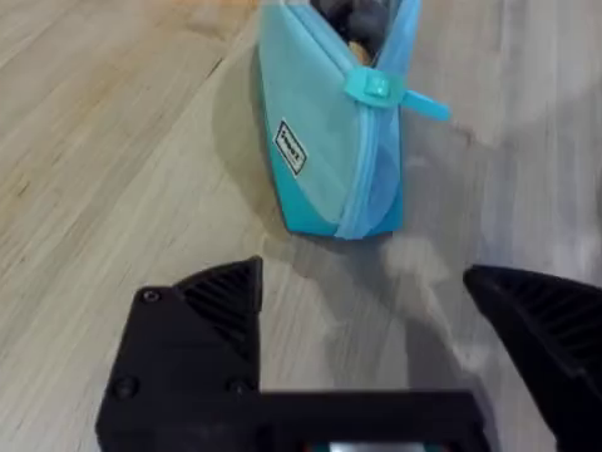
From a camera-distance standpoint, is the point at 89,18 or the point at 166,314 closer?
the point at 166,314

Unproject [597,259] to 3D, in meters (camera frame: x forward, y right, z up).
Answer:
(0.331, 0.204, -0.023)

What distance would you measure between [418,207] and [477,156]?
3.16 inches

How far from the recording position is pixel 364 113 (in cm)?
23.4

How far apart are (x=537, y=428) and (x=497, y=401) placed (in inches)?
0.93

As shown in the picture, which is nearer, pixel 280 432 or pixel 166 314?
pixel 280 432

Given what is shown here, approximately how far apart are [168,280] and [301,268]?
0.080m

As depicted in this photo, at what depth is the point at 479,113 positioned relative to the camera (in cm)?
39.7

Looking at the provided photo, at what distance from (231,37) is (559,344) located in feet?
1.121

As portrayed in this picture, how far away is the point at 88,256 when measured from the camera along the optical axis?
0.259 meters

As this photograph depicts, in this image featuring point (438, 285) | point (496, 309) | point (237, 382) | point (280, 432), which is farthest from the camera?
point (438, 285)

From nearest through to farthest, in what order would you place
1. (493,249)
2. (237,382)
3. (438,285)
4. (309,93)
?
(237,382)
(309,93)
(438,285)
(493,249)

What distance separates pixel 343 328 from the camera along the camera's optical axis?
0.266 m

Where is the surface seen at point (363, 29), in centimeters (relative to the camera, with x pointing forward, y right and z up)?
(38.1, 5.0, 16.1)

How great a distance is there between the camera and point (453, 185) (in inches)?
13.59

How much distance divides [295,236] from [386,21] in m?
0.194

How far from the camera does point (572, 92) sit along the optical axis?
0.439 meters

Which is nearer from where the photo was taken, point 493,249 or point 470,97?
point 493,249

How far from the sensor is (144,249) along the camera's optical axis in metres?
0.268

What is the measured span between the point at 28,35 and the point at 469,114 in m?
0.365

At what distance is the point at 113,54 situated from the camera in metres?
0.357

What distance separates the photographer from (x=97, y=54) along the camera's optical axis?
13.91 inches

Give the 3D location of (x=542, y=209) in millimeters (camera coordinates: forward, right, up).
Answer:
(348, 176, 12)
